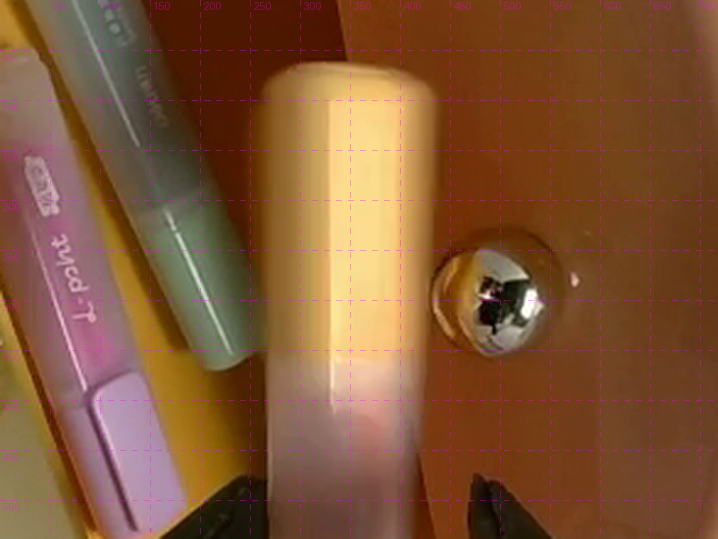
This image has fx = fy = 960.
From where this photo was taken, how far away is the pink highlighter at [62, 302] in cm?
21.3
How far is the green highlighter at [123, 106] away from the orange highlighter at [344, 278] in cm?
10.3
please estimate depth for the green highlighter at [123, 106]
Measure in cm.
21.8
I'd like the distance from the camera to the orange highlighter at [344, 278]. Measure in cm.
13.6
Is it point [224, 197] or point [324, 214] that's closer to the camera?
point [324, 214]
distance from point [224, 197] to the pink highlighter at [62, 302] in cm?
5.1
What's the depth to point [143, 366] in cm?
23.1
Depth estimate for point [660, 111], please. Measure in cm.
14.2
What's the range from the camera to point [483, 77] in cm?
16.1
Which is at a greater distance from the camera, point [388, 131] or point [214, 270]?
point [214, 270]
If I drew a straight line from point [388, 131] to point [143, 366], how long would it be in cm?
11.9
